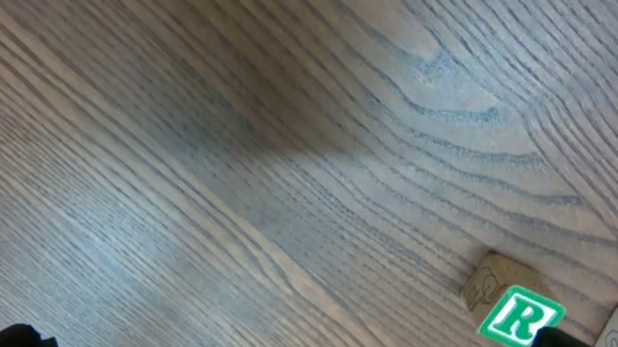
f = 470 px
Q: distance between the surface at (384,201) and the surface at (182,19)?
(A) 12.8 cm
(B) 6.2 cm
(A)
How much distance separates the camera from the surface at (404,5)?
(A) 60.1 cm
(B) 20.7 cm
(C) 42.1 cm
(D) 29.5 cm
(B)
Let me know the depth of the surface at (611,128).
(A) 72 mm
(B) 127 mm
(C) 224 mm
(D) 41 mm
(C)
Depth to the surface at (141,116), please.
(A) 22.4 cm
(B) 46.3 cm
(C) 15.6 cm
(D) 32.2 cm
(A)
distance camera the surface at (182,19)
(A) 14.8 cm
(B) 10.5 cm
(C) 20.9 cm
(C)
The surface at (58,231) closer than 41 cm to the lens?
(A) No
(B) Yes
(B)
